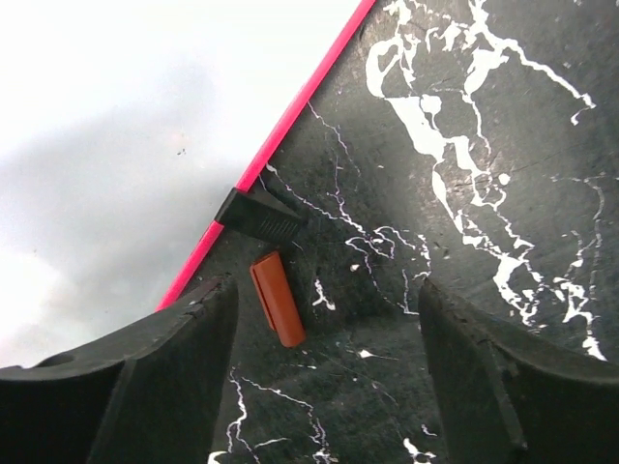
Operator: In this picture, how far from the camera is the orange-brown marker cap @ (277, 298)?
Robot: 177 millimetres
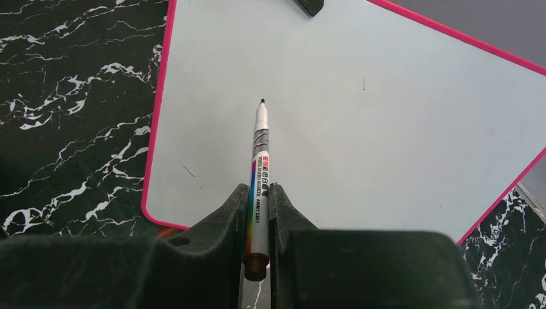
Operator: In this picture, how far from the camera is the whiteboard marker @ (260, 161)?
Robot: 154 millimetres
